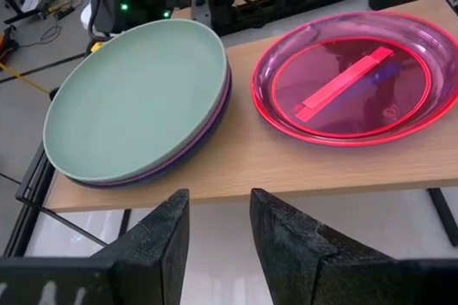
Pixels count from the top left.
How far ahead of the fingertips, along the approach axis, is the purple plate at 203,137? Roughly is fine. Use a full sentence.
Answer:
Moving straight along its axis, the tool tip reaches the level of the purple plate at 203,137 after 0.13 meters.
